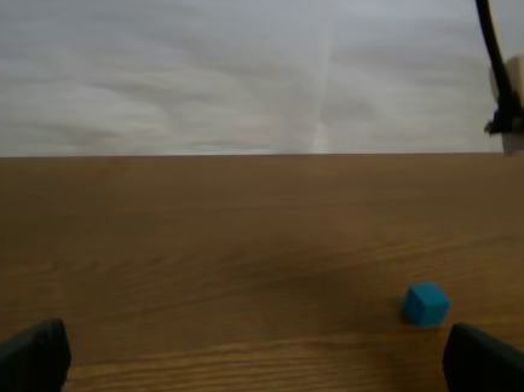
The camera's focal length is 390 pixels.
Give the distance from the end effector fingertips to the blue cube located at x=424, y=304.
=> 291 mm.
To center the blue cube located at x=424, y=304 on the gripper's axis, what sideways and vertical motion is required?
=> 144 mm right; 157 mm down.
